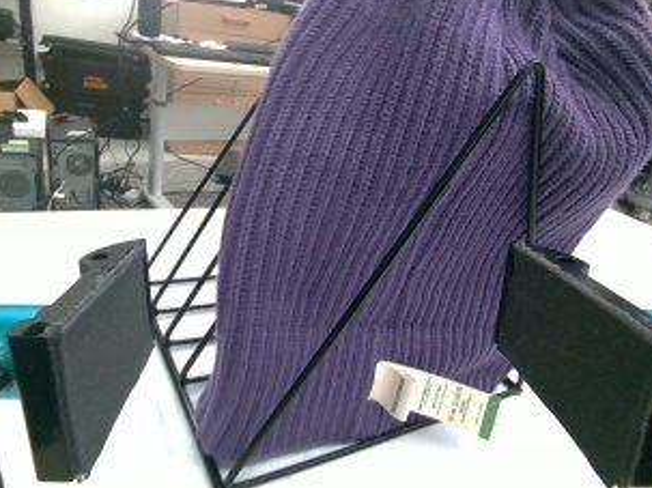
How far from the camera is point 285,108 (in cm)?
17.1

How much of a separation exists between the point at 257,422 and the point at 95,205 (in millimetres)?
1594

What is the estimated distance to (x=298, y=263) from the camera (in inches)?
7.09

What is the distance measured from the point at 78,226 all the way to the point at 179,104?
156.5 cm

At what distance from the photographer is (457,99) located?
173 mm

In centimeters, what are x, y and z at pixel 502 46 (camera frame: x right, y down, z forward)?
(6.5, -7.4, 18.1)

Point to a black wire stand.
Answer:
(407, 241)

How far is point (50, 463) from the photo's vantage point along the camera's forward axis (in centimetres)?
6.6

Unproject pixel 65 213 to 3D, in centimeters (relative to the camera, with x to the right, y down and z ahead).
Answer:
(-23.7, -2.8, 40.3)

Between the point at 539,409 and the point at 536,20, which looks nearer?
the point at 536,20

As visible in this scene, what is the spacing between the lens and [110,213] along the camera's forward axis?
42.4 cm

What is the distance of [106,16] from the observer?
2.690 meters

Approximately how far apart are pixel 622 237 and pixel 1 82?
2.574m

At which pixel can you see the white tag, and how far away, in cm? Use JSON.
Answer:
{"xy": [435, 398], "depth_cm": 22.8}

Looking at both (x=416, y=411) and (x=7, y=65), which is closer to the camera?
(x=416, y=411)

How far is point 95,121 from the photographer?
8.142ft

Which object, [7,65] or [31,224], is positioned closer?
[31,224]

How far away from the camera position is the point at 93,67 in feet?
7.716

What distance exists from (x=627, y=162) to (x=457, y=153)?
0.082m
